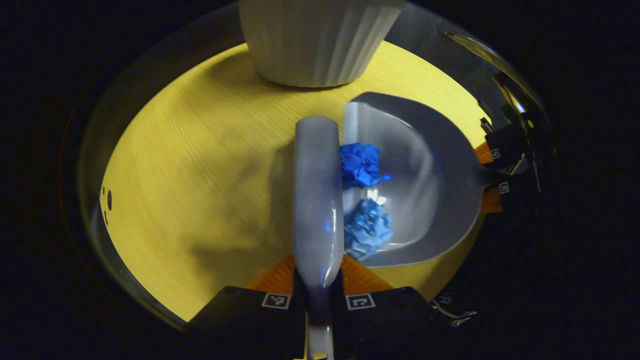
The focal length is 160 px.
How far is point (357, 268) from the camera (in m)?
0.10
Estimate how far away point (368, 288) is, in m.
0.07
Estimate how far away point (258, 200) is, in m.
0.15
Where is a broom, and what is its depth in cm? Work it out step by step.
Location: (318, 190)
Edge pixels: (293, 239), (342, 237)
Span in the image = √((342 - 293)² + (239 - 237)²) = 49 px
Real span ≈ 3.3 cm
Depth = focal length · real span / span in the image = 160 · 3.3 / 49 = 10.8 cm
